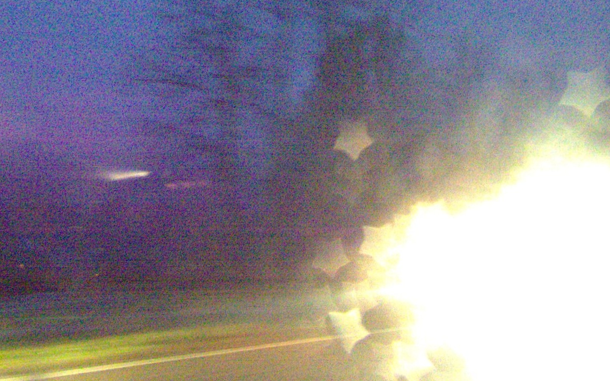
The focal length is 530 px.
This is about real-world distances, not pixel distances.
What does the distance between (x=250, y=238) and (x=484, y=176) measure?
1550 inches

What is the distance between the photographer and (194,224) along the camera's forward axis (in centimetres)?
1656

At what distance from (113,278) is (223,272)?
3.30 meters

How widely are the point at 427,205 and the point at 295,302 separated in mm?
36463

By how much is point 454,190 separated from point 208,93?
41.5m

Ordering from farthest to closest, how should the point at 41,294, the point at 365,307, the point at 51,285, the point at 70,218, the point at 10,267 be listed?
the point at 70,218 > the point at 10,267 > the point at 51,285 > the point at 41,294 > the point at 365,307

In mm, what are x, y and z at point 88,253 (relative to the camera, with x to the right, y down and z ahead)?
(-6698, 1882, 16093)

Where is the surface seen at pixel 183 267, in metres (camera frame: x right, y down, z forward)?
(-3.97, 2.42, 17.08)

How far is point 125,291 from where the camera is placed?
1243 centimetres

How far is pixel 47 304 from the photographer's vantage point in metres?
10.4

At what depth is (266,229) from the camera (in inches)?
679

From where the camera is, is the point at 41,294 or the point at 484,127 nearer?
the point at 41,294

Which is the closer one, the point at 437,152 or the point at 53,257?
the point at 53,257

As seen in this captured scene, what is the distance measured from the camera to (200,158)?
56.4ft

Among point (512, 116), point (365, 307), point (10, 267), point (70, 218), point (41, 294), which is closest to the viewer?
point (365, 307)

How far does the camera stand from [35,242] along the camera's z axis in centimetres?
1640

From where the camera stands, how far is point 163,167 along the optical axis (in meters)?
19.0

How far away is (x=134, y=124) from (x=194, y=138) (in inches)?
80.6

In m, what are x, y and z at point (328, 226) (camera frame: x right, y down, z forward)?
(2.11, 3.07, 47.49)

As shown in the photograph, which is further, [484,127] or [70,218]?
[484,127]

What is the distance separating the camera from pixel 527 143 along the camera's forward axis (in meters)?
52.3

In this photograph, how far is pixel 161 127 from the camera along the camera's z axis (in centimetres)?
1669

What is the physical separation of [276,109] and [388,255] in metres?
6.09
